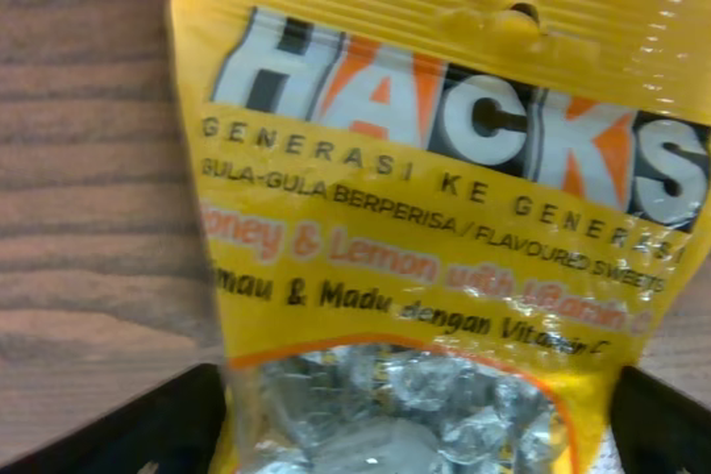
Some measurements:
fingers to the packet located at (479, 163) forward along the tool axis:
5 millimeters.
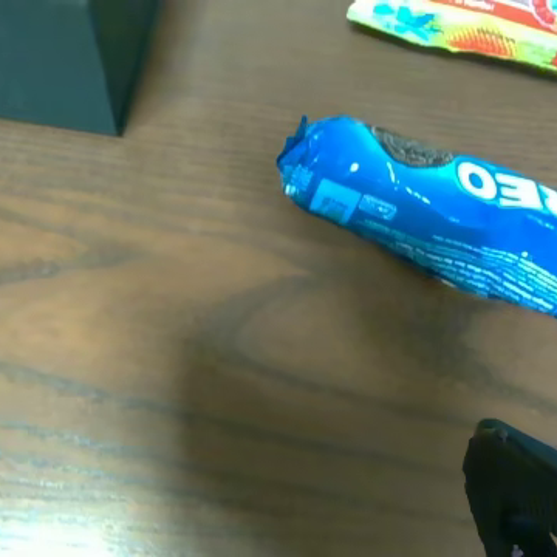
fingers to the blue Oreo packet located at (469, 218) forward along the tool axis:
113 millimeters.
